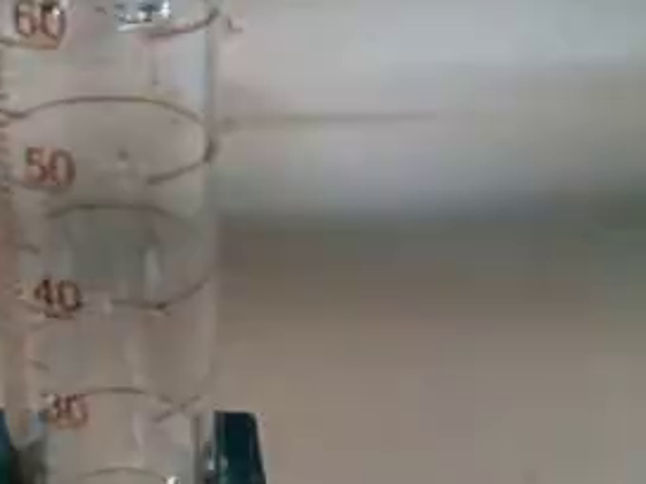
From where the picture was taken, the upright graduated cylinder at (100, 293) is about 5 inches away.
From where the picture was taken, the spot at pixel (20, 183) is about 4 inches away.
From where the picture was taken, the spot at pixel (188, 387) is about 5 inches away.
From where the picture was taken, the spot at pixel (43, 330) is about 5 inches away.
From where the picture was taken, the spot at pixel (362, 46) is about 25 inches away.
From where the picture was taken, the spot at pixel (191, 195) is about 4 inches away.
